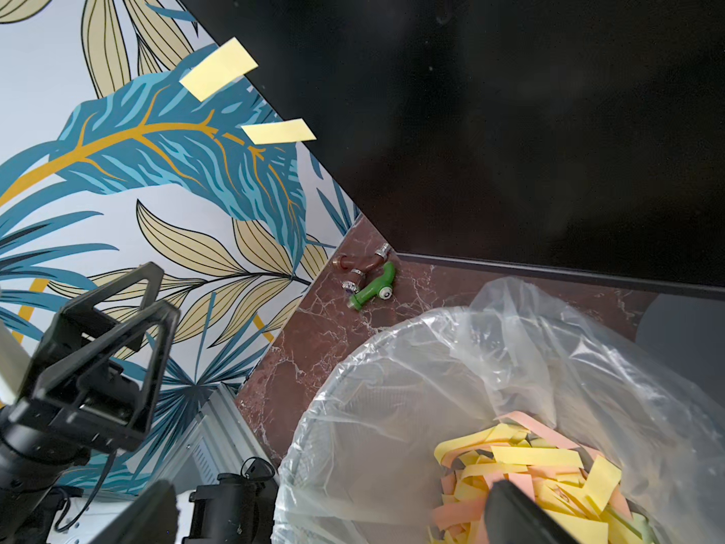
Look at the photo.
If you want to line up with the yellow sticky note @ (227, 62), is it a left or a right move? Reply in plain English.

Should be left.

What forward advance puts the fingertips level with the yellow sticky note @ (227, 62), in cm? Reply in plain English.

About 20.3 cm.

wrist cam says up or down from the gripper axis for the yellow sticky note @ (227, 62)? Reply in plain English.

Up, in its own frame.

